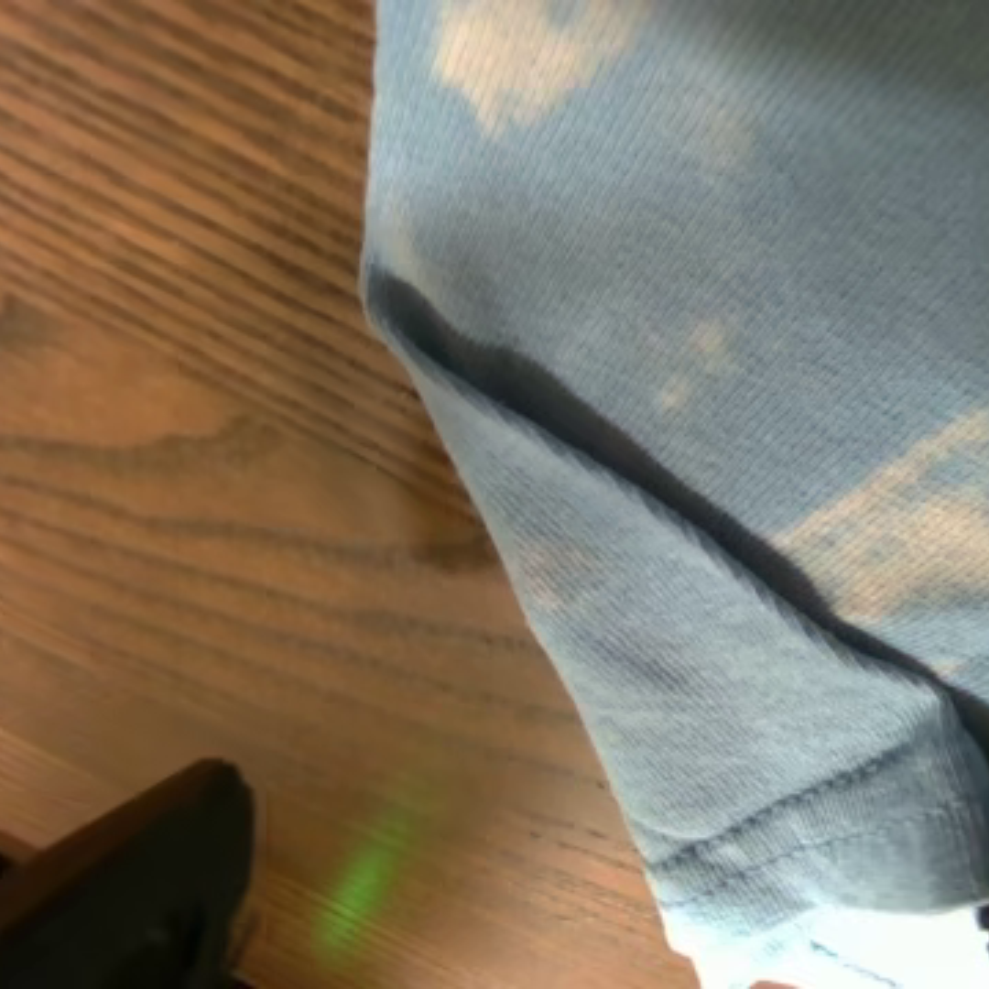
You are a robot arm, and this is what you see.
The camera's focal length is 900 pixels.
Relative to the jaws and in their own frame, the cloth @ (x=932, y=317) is 26 millimetres to the right, 54 millimetres up and 1 millimetre back.
